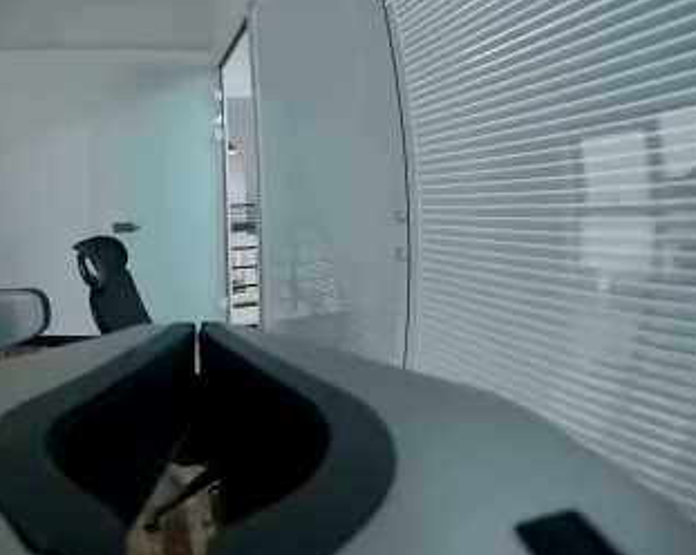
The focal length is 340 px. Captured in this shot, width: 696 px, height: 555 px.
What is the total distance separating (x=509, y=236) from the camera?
0.696m

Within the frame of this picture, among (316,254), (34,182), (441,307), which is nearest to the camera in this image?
(441,307)

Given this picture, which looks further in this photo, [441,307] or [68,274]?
[68,274]

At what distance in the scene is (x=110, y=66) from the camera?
184.7 cm

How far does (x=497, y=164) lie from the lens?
0.677 meters

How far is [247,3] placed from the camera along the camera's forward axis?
1487 mm

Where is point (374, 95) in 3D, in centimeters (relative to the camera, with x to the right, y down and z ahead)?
(10.7, -50.6, 90.9)

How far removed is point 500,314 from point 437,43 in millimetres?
597

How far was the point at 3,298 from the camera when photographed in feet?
0.329

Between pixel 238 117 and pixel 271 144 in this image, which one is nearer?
pixel 271 144

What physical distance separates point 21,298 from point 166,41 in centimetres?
304.8

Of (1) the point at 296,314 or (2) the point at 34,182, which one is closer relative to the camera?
(1) the point at 296,314

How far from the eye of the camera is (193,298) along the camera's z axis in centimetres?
266.0

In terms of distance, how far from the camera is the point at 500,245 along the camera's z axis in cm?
71.7

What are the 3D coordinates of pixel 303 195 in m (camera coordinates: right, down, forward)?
(-0.176, -0.334, 1.395)

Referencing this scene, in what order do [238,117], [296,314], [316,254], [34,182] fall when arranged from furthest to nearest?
[238,117]
[34,182]
[296,314]
[316,254]

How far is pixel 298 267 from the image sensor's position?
4.938ft

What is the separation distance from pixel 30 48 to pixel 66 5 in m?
0.525

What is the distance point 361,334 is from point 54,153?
2.551m

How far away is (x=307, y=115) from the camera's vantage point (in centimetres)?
124.6

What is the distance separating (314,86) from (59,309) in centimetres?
258.3

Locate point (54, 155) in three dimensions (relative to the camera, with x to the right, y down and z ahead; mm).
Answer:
(-2209, -821, 1790)

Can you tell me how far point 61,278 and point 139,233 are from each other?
0.758 meters
